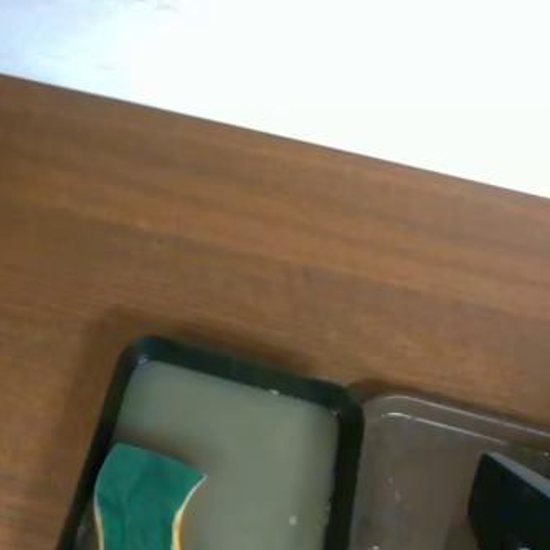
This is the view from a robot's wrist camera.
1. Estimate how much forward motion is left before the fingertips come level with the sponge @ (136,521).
Roughly 0.187 metres
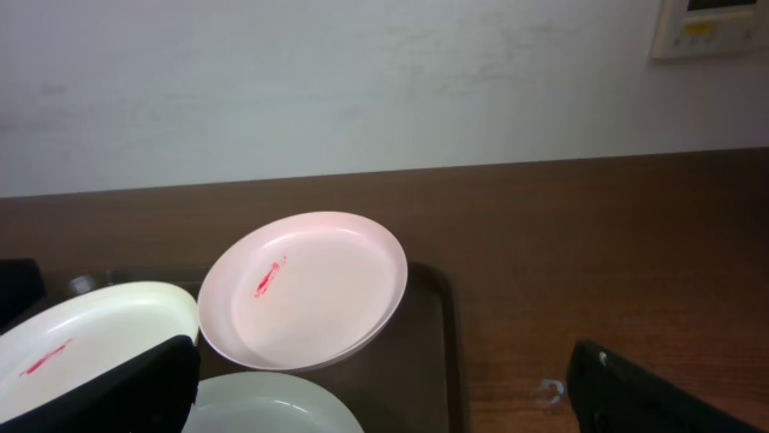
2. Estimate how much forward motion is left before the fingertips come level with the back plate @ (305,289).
Roughly 0.237 metres
